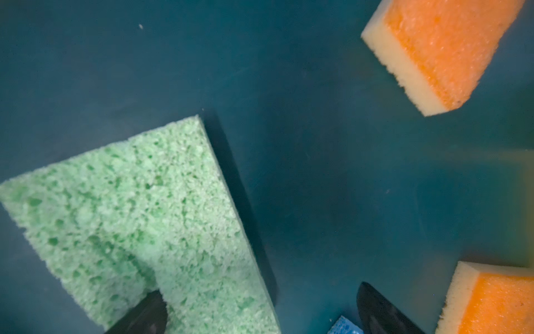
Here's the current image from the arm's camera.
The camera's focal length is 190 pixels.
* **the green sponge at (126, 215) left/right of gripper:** left
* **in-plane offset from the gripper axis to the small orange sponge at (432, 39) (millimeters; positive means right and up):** (+86, +105)
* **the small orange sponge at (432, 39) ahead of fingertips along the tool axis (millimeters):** 51
